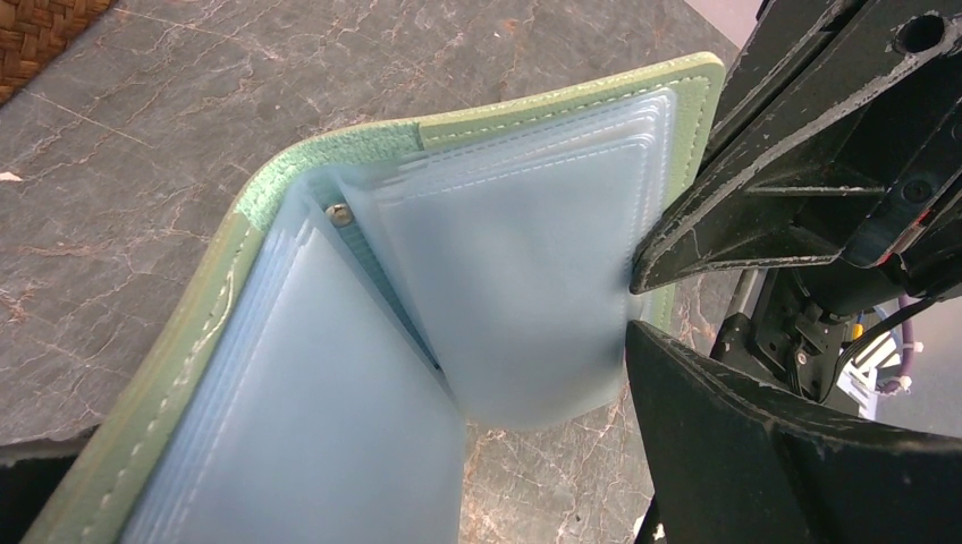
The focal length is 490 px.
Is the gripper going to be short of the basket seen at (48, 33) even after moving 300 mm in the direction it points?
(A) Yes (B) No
B

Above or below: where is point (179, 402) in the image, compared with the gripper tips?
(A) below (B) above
A

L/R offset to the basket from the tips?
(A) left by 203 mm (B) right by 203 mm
A

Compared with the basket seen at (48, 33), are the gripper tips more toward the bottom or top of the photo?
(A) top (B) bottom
B

